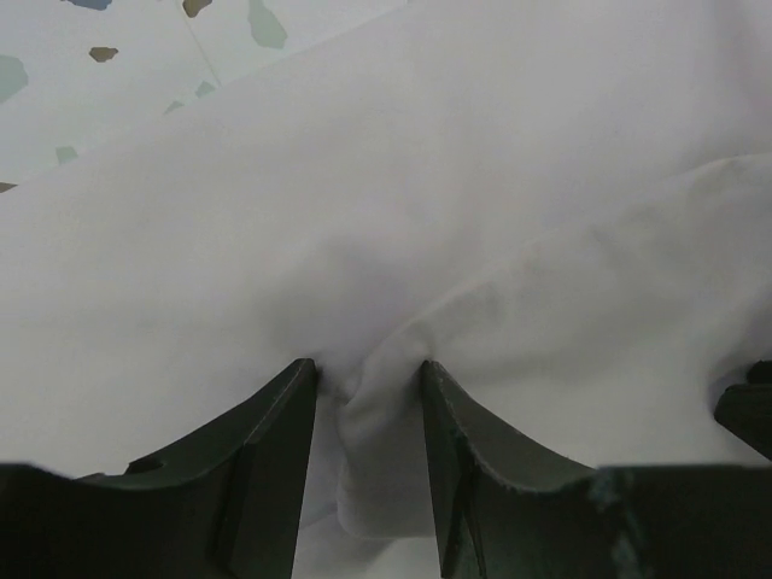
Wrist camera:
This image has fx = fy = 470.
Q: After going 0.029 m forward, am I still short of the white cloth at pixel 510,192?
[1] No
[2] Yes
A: [2] Yes
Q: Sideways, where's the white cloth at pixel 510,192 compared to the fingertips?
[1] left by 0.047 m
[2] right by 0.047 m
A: [2] right by 0.047 m
